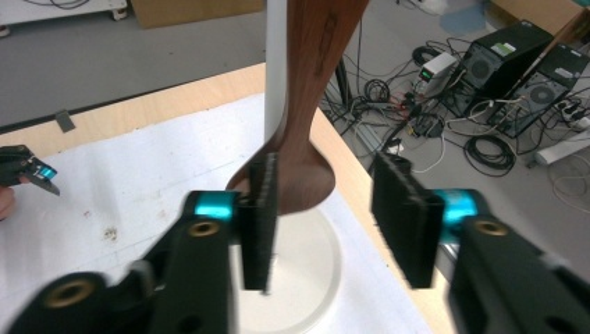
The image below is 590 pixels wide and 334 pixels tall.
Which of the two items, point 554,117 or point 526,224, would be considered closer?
point 526,224

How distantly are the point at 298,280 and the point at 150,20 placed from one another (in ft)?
5.749

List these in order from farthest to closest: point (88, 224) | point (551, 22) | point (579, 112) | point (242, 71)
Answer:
point (551, 22), point (579, 112), point (242, 71), point (88, 224)

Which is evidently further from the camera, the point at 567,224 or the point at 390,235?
the point at 567,224

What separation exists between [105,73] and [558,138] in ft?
7.476

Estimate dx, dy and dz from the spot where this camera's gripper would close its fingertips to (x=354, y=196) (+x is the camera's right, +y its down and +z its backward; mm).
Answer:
(89, 44, -386)

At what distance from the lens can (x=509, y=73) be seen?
53.31 inches

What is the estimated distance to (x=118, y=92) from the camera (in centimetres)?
140.0

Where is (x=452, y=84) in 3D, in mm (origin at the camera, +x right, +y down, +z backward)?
(773, -402, -1470)

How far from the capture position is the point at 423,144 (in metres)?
1.433

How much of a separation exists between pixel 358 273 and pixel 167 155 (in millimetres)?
357

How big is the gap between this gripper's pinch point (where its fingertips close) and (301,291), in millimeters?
322

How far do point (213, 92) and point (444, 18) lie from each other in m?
2.040

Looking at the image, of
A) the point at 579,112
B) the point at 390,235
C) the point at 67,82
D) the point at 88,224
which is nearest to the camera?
the point at 390,235

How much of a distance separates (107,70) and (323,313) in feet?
5.208

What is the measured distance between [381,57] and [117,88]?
140.4 cm

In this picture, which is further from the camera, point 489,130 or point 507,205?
point 489,130

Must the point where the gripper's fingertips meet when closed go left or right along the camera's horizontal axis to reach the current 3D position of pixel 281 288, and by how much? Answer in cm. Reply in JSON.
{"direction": "left", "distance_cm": 2.6}

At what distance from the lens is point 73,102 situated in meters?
1.346

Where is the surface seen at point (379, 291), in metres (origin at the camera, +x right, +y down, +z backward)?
(0.116, 0.172, -0.415)

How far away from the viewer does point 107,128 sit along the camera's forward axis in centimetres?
54.5

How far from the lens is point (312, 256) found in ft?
1.381

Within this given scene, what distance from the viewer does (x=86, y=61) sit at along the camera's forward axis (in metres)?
1.488

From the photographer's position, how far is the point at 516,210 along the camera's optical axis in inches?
50.40

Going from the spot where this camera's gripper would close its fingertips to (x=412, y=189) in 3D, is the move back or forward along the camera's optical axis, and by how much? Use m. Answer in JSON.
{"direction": "back", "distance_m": 0.031}

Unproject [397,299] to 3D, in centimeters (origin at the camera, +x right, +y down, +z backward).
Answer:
(14.0, 18.2, -41.1)

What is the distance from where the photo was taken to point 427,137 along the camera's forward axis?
1.456 meters
